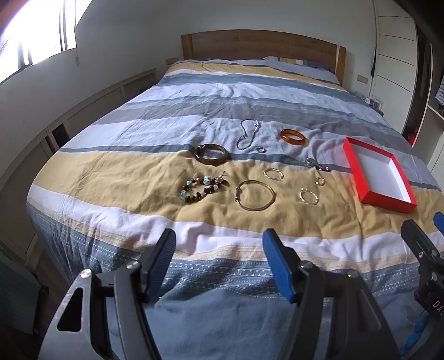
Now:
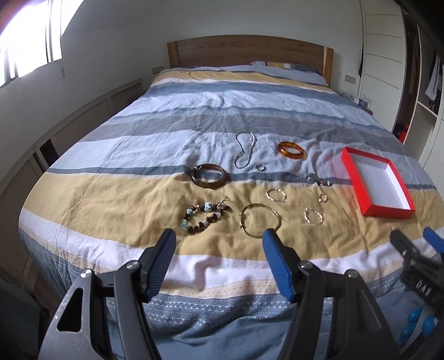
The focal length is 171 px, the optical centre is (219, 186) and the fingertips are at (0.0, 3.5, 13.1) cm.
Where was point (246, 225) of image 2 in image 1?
[241, 198]
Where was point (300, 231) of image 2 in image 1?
[294, 207]
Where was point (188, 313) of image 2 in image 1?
[172, 272]
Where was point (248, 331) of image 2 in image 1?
[226, 304]
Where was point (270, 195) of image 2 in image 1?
[267, 174]
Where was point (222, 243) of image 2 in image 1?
[216, 211]
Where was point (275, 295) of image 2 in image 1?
[261, 262]
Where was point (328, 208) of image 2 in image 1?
[324, 191]
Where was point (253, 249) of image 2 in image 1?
[245, 220]
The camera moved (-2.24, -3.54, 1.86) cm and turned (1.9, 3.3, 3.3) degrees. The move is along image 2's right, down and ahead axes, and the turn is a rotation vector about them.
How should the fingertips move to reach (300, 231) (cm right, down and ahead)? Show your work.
Same point in image 1: (294, 207)
Lens distortion: too large to triangulate
Depth ≈ 24.4 cm
Right of the camera ≈ 13.0 cm
Down from the camera ≈ 7.2 cm
Offset = (right, down, depth) - fingertips = (13.0, 7.2, 24.4) - (0.0, 3.5, 13.1) = (13.0, 3.7, 11.3) cm
Would closing now pinch that exact spot? no
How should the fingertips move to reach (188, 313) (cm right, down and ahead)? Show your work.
Same point in image 1: (172, 272)
Lens distortion: too large to triangulate
Depth ≈ 16.4 cm
Right of the camera ≈ -3.8 cm
Down from the camera ≈ 15.7 cm
Offset = (right, down, depth) - fingertips = (-3.8, 15.7, 16.4) - (0.0, 3.5, 13.1) = (-3.8, 12.2, 3.3) cm
Would closing now pinch that exact spot? no
